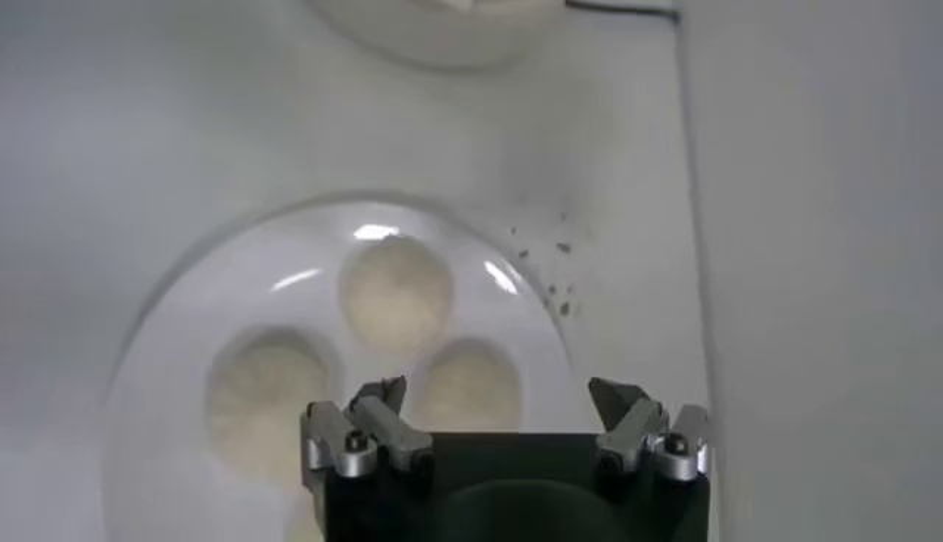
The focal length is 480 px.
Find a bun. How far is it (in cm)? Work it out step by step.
Position in the image: (395, 293)
Edge pixels: (349, 261), (442, 329)
Size in pixels = √((442 − 349)² + (329 − 261)²) = 115 px
Real size ≈ 8.7 cm
Distance = focal length × real size ÷ size in pixels = 480 × 8.7 ÷ 115 = 36.3 cm
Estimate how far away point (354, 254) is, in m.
0.359
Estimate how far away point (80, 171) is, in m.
0.322
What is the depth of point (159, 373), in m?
0.307
